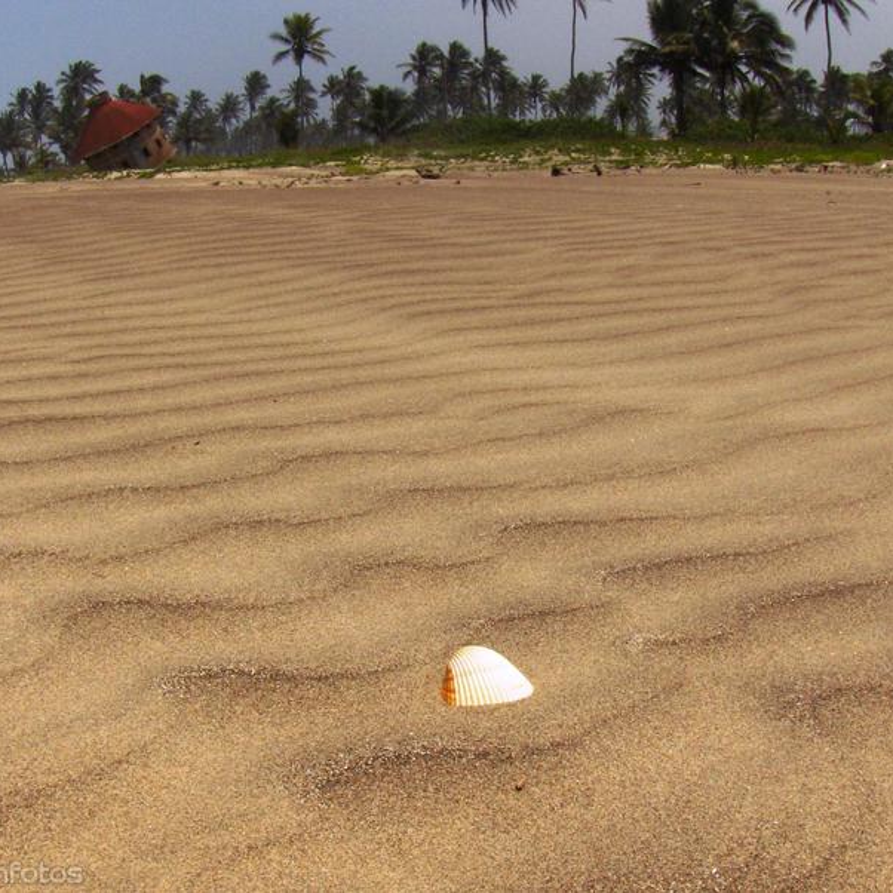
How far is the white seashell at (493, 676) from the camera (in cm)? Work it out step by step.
Endpoints: (441, 686), (534, 686)
Real span ≈ 11.5 cm
Apparent span = 534 - 441 = 93 px
Focal length ≈ 1180 px
Distance = focal length × real span / apparent span = 1180 × 11.5 / 93 = 145.9 cm
